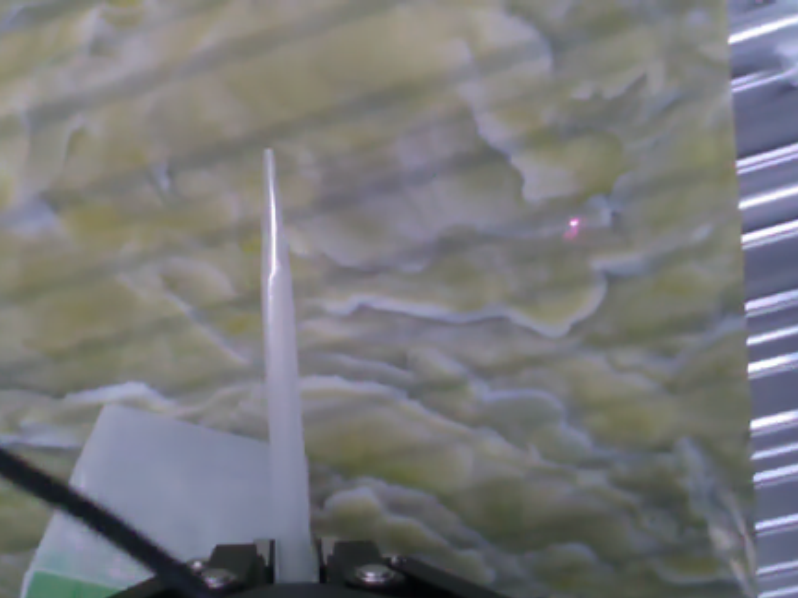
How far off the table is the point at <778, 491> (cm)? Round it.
0 centimeters.

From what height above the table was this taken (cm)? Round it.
37 centimeters.

